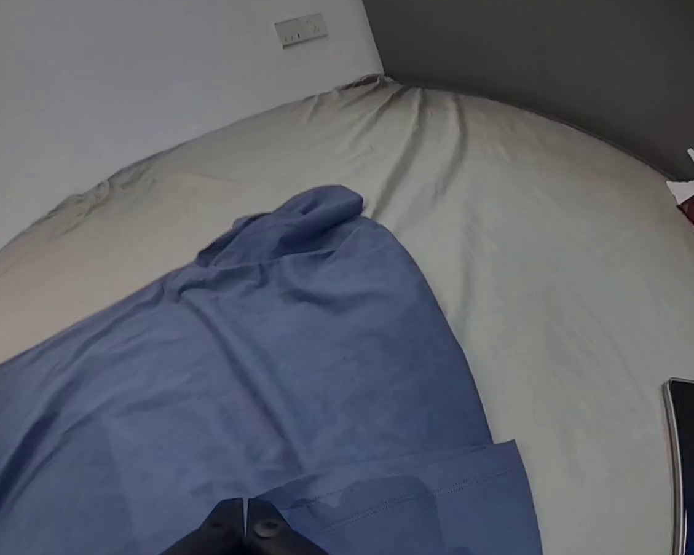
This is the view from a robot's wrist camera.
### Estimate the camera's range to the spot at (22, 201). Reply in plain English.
Roughly 881 mm from the viewpoint.

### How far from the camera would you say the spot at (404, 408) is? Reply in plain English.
223 mm.

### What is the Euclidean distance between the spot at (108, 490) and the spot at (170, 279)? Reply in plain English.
Roughly 269 mm.

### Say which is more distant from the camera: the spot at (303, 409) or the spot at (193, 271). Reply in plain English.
The more distant is the spot at (193, 271).

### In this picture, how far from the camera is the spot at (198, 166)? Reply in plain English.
Depth: 778 mm.

